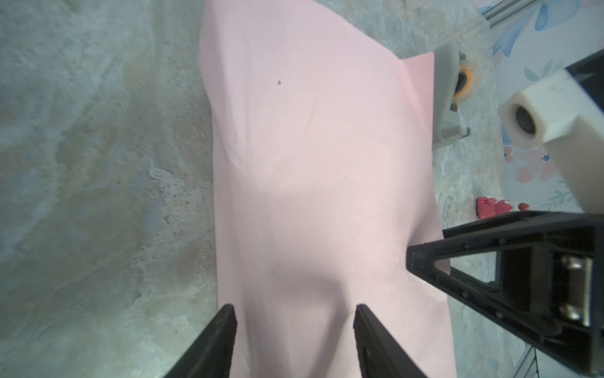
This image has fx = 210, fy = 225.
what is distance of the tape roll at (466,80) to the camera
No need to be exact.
267 mm

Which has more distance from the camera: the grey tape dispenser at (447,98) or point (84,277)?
The grey tape dispenser at (447,98)

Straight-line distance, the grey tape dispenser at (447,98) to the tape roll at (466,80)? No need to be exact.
28 mm

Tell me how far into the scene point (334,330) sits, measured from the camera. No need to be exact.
111 mm

